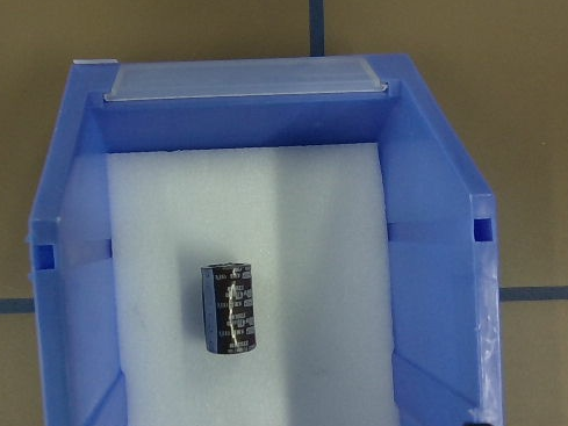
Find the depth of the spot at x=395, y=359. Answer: 35.4 cm.
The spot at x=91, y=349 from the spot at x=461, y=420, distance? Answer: 19.2 cm.
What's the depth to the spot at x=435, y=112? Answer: 29.9 cm.
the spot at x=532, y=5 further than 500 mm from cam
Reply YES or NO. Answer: NO.
